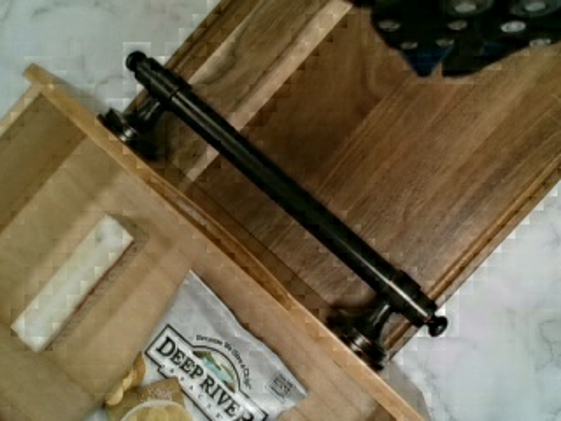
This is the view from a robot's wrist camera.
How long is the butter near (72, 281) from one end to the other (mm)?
120
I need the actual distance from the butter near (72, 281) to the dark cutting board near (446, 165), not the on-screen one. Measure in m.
0.307
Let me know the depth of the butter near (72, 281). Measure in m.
0.420
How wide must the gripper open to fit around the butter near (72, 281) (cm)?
2.9
